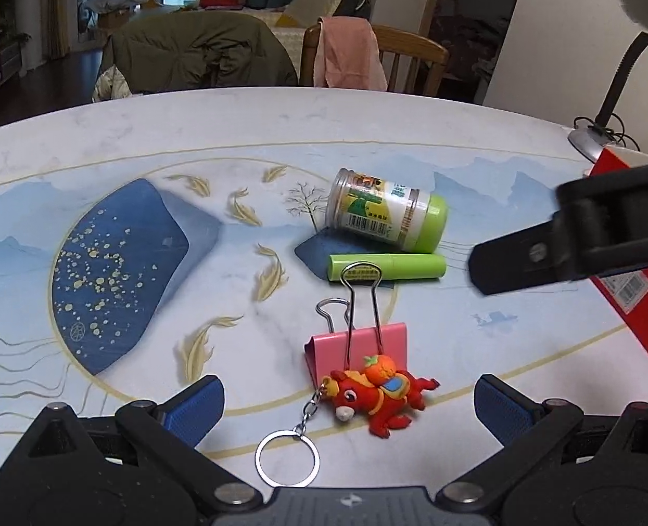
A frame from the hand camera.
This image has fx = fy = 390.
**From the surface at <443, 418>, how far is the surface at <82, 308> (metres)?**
around 0.220 metres

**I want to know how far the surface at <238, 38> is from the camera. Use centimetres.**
around 96.3 centimetres

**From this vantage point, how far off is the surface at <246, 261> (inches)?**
around 10.0 inches

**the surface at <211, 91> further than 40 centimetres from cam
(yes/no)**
yes

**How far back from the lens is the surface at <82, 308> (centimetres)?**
around 20.7 centimetres

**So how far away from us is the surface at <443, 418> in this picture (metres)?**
around 0.187 metres

